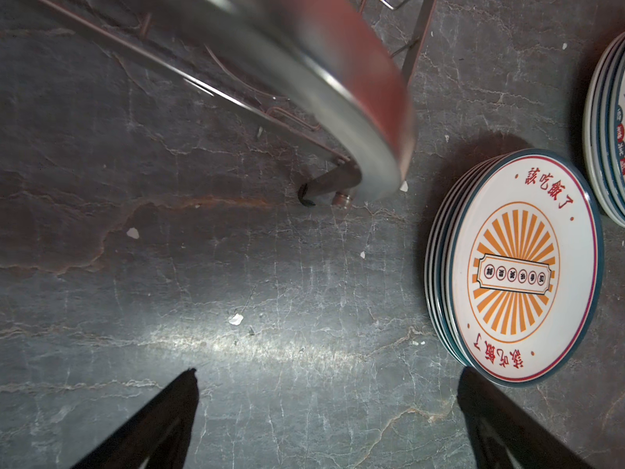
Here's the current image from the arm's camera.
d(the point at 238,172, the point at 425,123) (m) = 0.156
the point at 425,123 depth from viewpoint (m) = 0.215
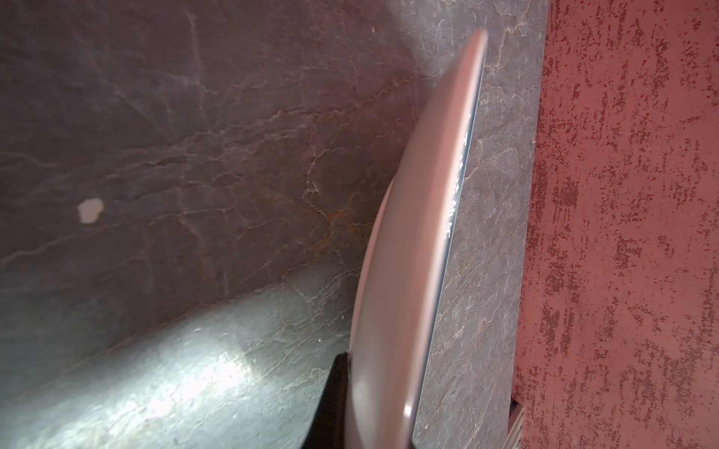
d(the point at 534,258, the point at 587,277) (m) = 0.074
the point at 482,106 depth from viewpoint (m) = 0.241
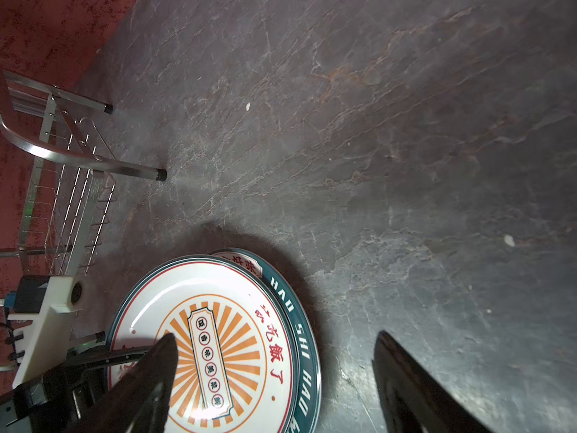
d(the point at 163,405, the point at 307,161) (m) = 0.181
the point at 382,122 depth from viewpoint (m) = 0.185
